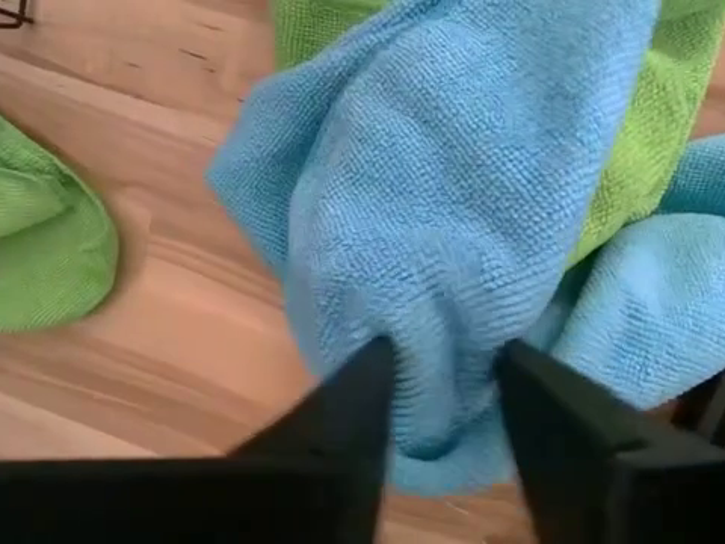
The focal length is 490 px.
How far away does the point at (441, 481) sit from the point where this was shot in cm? 11.7 centimetres.
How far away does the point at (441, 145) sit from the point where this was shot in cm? 11.2 centimetres.
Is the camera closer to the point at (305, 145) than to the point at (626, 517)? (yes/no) No.
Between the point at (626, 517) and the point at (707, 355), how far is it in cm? 11.5 centimetres.
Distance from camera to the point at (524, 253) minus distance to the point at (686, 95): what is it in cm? -6.0 centimetres.
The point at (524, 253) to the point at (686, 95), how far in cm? 11.6 centimetres.
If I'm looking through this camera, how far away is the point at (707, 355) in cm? 13.9 centimetres.
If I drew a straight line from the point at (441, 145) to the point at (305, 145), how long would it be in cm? 5.2 centimetres.
